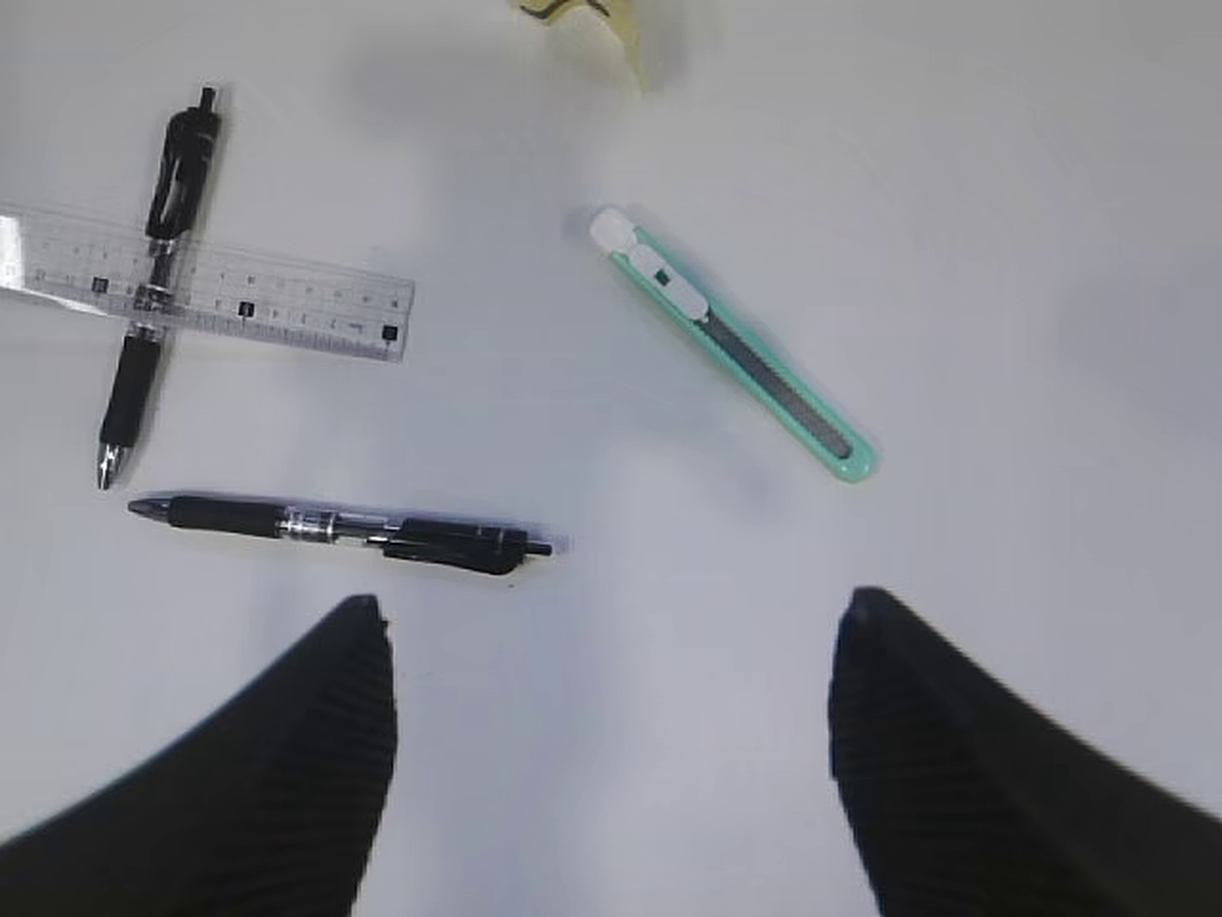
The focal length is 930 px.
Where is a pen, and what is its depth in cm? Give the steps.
Position in the image: (485, 549)
Edges: (128, 509), (543, 555)
Size in pixels = sqrt((543 - 128)**2 + (555 - 509)**2) = 418 px
True size ~ 14.5 cm
Distance = focal length * true size / size in pixels = 930 * 14.5 / 418 = 32.3 cm
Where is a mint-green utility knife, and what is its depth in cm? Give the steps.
Position in the image: (634, 249)
Edges: (597, 215), (867, 474)
Size in pixels = sqrt((867 - 597)**2 + (474 - 215)**2) = 374 px
True size ~ 12.8 cm
Distance = focal length * true size / size in pixels = 930 * 12.8 / 374 = 31.8 cm
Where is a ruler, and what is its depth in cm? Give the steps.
Position in the image: (62, 258)
Edges: (192, 329), (208, 245)
Size in pixels = sqrt((208 - 192)**2 + (329 - 245)**2) = 86 px
True size ~ 3.1 cm
Distance = focal length * true size / size in pixels = 930 * 3.1 / 86 = 33.5 cm
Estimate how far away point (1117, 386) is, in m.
0.322
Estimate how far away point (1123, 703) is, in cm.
31.3
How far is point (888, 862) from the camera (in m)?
0.101
